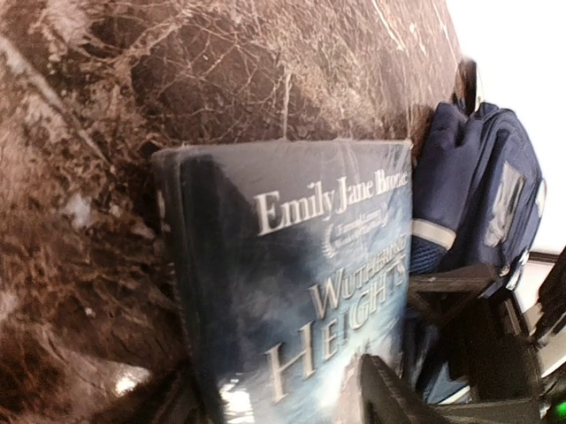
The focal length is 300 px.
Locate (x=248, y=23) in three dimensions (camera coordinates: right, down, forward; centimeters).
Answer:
(-1.0, -7.2, 9.9)

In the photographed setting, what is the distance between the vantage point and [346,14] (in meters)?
0.145

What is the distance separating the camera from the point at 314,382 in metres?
0.103

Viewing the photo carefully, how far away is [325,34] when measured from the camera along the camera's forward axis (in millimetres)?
132

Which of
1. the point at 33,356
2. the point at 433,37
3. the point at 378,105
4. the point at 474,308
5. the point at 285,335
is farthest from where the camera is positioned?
the point at 433,37

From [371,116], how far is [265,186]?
0.120 meters

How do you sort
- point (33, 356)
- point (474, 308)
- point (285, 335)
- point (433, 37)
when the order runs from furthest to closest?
1. point (433, 37)
2. point (474, 308)
3. point (285, 335)
4. point (33, 356)

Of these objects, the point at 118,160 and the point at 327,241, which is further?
the point at 327,241

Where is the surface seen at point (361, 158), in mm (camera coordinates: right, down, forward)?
(34, -22, 116)

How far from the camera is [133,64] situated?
0.073 metres

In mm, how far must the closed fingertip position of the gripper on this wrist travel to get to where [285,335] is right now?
17

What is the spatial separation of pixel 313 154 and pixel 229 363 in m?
0.066

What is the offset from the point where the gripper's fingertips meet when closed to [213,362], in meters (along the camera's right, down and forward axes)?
(-0.018, -0.016, -0.022)

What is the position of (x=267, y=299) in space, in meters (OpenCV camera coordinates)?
(-0.002, 0.023, 0.081)

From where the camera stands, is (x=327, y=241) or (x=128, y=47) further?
(x=327, y=241)

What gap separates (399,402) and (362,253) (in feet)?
0.206

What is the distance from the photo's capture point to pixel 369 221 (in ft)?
0.404

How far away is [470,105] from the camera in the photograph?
1.270ft

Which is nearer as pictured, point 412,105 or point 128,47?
point 128,47

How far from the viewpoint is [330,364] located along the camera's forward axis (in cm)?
11.0

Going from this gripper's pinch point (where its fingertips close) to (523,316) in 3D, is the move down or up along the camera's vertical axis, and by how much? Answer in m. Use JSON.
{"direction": "down", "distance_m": 0.021}

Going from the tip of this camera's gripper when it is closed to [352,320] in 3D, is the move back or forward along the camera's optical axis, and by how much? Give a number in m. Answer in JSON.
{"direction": "forward", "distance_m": 0.027}

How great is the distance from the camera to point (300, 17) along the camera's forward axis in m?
0.119

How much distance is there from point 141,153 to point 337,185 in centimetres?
6.4

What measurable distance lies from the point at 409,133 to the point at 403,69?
0.052 m

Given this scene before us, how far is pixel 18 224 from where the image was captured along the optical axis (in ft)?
0.183
